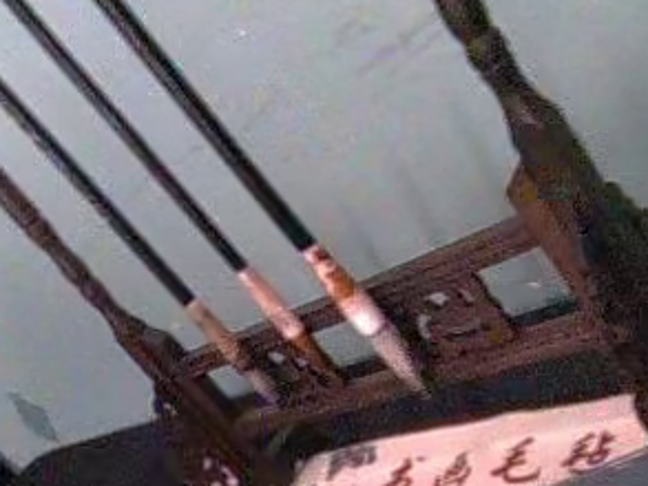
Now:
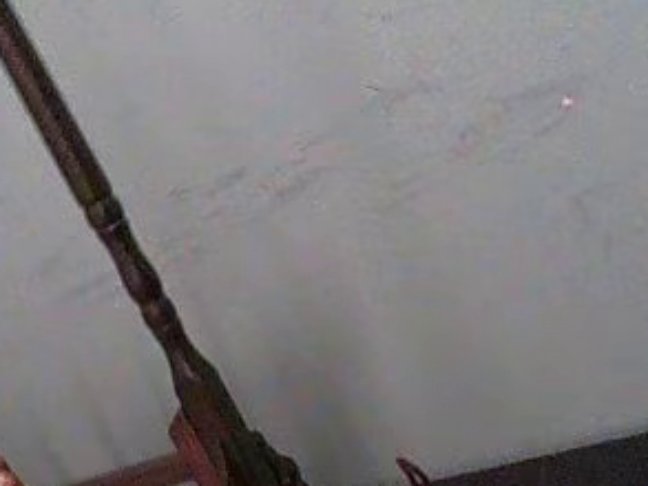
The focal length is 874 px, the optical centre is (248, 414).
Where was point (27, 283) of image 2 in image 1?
[325, 56]
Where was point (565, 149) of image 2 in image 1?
out of view
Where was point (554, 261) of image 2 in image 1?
out of view
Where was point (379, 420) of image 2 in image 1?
out of view
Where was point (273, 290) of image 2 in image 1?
[618, 7]
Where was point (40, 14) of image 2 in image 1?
out of view
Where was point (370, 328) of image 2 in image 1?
out of view
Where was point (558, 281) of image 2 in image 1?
out of view
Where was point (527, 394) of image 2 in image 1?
out of view
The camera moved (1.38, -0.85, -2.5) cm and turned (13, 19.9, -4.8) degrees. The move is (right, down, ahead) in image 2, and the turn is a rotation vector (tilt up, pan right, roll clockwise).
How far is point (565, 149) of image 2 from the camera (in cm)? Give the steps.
Same point in image 1: out of view, so can't triangulate
Estimated depth ≈ 35.0 cm
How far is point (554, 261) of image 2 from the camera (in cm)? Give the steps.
Same point in image 1: out of view, so can't triangulate
Estimated depth ≈ 37.5 cm
